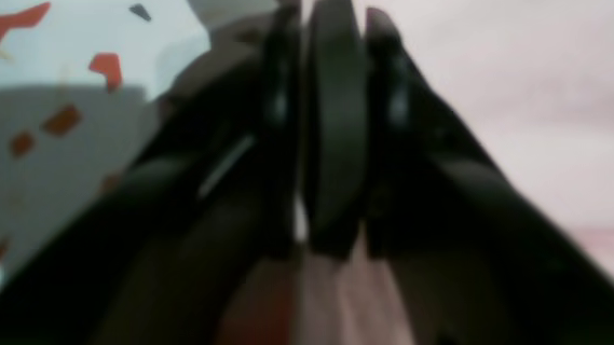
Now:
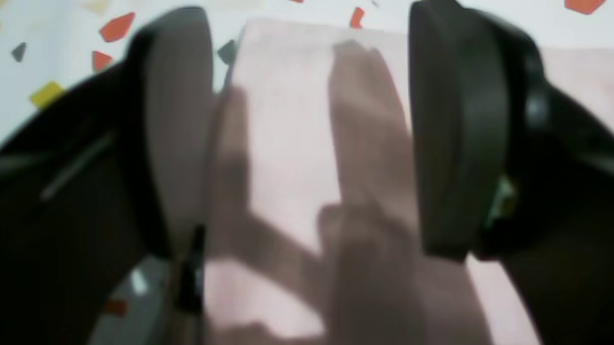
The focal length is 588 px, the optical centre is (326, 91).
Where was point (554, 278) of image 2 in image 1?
on the gripper
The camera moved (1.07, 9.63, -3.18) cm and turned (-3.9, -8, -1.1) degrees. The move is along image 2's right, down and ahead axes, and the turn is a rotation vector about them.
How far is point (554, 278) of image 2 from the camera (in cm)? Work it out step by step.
Match in image 1: it moves with the camera, so can't triangulate
Depth by eye ≈ 8.0 cm
